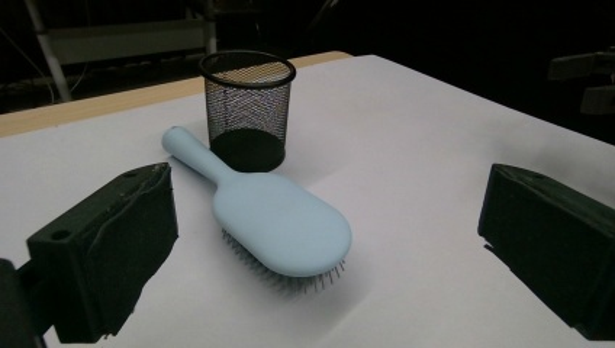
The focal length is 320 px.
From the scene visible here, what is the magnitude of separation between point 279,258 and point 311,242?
0.079ft

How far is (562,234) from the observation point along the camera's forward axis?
0.069 m

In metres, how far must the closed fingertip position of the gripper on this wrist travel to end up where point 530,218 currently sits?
0.058

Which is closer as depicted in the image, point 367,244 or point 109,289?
point 109,289

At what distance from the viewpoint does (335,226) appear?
0.735 ft

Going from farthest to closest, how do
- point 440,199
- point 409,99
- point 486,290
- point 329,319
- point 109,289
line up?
1. point 409,99
2. point 440,199
3. point 486,290
4. point 329,319
5. point 109,289

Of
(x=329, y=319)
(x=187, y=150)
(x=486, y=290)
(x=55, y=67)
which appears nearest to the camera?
(x=329, y=319)

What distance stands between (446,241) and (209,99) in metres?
0.251

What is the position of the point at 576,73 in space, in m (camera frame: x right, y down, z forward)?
(0.307, -0.115, 0.356)

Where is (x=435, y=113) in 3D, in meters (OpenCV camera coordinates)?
(0.202, -0.095, 0.494)

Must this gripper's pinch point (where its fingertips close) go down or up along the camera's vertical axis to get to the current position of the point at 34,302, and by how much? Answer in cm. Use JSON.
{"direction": "down", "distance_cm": 2.0}

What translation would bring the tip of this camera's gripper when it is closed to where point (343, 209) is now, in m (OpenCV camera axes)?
(0.024, 0.032, 0.190)

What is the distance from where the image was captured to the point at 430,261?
26.4 centimetres

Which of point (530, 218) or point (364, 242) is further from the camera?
point (364, 242)

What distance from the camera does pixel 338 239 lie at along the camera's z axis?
0.215m

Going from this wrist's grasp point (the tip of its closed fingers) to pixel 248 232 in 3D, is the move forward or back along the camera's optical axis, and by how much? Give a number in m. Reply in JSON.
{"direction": "forward", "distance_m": 0.106}

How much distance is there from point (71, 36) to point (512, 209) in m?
1.755

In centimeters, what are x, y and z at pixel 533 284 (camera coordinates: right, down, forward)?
(5.5, 2.7, 7.6)

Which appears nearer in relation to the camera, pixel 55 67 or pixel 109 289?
pixel 109 289

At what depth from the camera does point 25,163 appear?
29.9cm

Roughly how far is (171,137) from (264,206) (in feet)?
0.469

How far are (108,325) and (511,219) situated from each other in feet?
0.313

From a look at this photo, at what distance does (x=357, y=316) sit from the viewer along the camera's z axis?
8.60 inches

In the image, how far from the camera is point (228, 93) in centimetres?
26.9

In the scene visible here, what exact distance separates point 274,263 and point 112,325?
0.140 metres

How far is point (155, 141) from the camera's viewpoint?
13.82 inches

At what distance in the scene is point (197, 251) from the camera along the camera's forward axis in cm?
24.4
